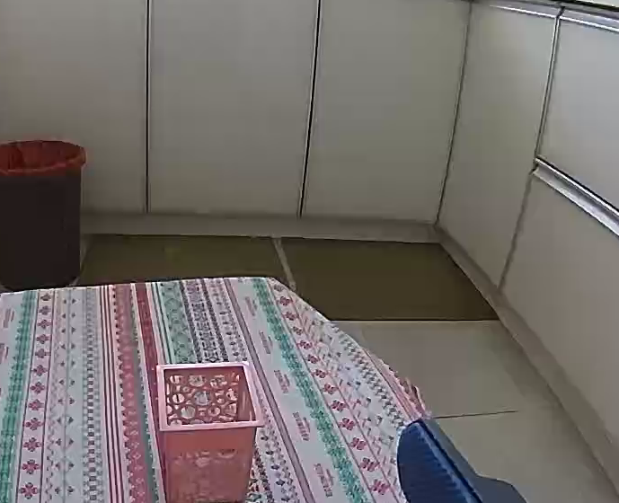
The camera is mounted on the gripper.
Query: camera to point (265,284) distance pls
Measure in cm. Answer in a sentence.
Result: The distance from the camera to point (265,284) comes out to 76 cm.
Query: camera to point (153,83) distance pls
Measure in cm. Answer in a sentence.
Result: The distance from the camera to point (153,83) comes out to 125 cm.
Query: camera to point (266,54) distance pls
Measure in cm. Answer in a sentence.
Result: The distance from the camera to point (266,54) comes out to 127 cm.
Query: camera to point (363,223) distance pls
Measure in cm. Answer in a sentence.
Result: The distance from the camera to point (363,223) comes out to 155 cm.
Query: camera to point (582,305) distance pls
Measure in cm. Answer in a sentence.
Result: The distance from the camera to point (582,305) comes out to 95 cm.
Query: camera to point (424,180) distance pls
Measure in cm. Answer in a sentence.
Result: The distance from the camera to point (424,180) comes out to 152 cm.
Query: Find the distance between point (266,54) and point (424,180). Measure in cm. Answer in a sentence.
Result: The vector from point (266,54) to point (424,180) has a length of 55 cm.
